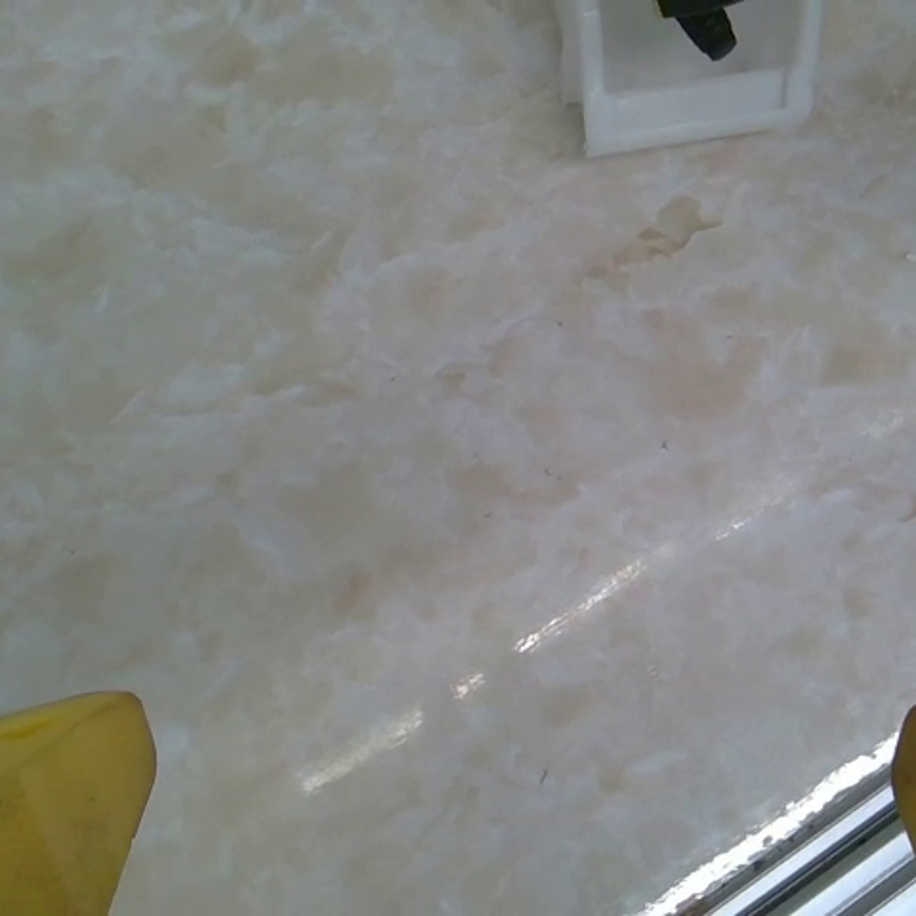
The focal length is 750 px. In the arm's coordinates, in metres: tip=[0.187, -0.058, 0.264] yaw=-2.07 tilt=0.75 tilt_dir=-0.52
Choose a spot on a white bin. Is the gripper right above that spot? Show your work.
White bin: at (735, 94)
Spot straight below the gripper: (509, 707)
Error right in the image ~ 0.112 m
Error up in the image ~ 0.300 m
Image right, in the arm's axes = (cos(yaw), sin(yaw)) = (cos(-2.07), sin(-2.07)) = (-0.479, -0.878)
Image up, in the arm's axes = (-sin(yaw), cos(yaw)) = (0.878, -0.479)
Move = error right * image right + error up * image up = 0.112 * (-0.479, -0.878) + 0.300 * (0.878, -0.479) = (0.210, -0.242) m
Goal = tip + move = (0.187, -0.058) + (0.210, -0.242) = (0.397, -0.300) m
Length of the move = sqrt(0.210**2 + (-0.242)**2) = 0.320 m
Lined up (within 0.02 m)? 0.320 >= 0.02, so no
